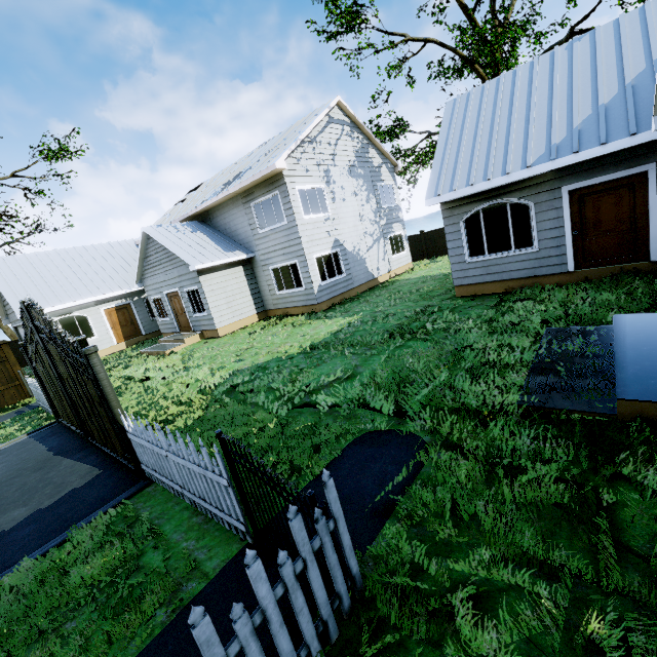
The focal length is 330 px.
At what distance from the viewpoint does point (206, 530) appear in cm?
399

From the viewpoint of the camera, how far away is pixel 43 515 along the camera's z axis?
5340 millimetres

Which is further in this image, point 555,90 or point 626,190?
point 555,90

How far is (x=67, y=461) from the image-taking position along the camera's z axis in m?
7.10

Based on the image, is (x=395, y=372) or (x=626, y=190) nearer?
(x=395, y=372)

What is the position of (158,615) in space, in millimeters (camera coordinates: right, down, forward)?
(-1589, 2683, 3072)

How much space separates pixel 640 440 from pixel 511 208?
7777 mm

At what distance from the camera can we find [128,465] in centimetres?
592

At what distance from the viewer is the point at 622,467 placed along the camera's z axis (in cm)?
325

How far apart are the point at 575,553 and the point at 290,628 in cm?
238

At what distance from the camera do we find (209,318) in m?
15.2

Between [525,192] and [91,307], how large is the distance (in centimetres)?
2110

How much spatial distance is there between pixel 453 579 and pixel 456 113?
13.2m

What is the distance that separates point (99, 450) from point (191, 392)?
2.27m

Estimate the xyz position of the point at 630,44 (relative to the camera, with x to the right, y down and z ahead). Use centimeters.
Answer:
(763, -716, 829)

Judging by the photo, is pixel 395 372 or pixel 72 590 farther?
pixel 395 372

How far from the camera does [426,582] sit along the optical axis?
273 cm

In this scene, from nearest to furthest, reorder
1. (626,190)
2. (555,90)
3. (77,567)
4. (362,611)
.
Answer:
(362,611)
(77,567)
(626,190)
(555,90)

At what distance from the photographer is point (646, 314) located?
5441 millimetres

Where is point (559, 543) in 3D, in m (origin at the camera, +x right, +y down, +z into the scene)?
(1.95, 1.81, 2.76)

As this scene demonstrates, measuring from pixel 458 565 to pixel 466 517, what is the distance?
1.57 feet

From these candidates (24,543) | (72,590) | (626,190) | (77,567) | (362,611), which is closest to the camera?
(362,611)

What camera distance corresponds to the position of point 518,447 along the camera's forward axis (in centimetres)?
379
